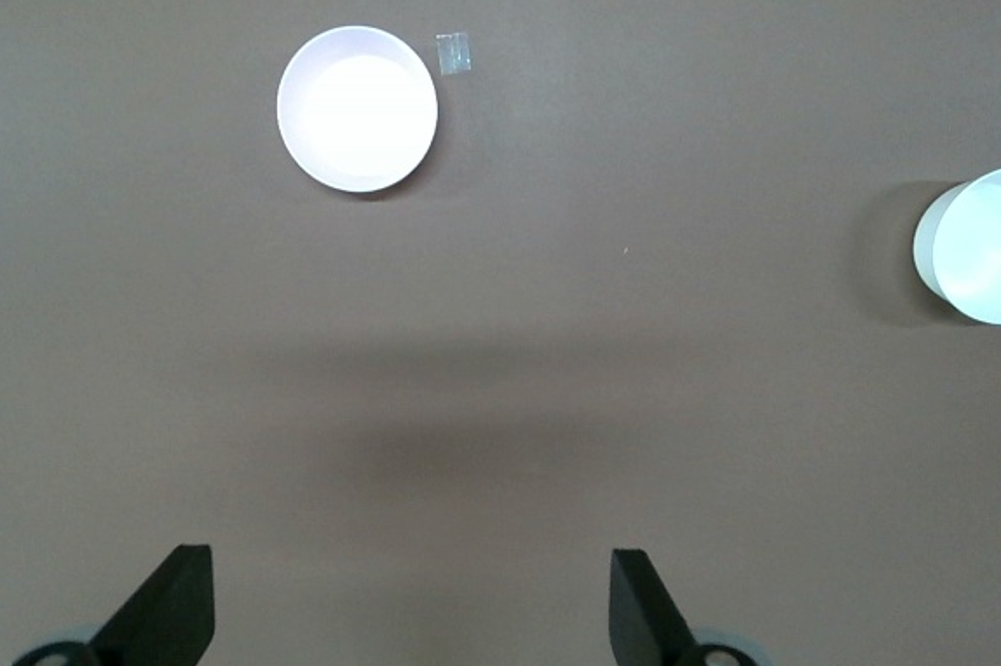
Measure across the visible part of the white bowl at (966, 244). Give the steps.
True size ≈ 10.1 cm
Edge pixels: (960, 183), (960, 314)
Size in the image = 314 − 183 = 131 px
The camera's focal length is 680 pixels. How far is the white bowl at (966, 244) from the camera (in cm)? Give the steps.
Depth = focal length × true size ÷ size in the image = 680 × 10.1 ÷ 131 = 52.4 cm
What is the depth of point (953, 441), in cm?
56.8
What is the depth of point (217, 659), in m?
0.626
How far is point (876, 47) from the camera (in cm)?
51.8
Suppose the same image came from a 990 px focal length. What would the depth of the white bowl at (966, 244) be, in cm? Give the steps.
Depth = focal length × true size ÷ size in the image = 990 × 10.1 ÷ 131 = 76.3 cm
